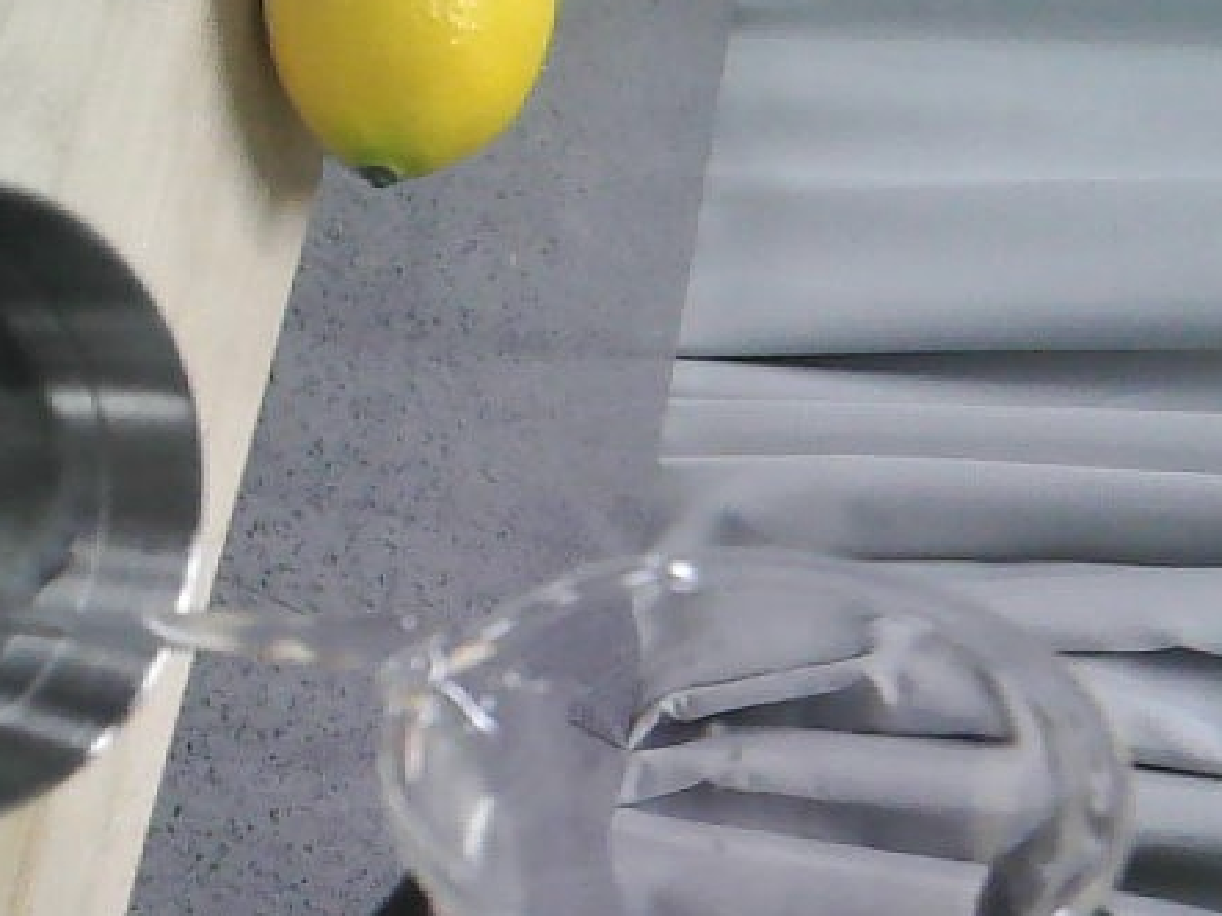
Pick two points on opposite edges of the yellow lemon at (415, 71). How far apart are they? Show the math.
Actual size ≈ 5.9 cm
Edges: (277, 71), (542, 71)
Apparent size = 542 - 277 = 265 px
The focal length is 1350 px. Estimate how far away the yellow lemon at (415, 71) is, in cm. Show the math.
Depth = focal length × actual size / apparent size = 1350 × 5.9 / 265 = 30.1 cm
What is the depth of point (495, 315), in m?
0.482
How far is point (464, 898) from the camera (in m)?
0.102
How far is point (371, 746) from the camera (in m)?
0.427
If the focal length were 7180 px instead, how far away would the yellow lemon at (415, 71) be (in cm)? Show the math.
Depth = focal length × actual size / apparent size = 7180 × 5.9 / 265 = 159.9 cm
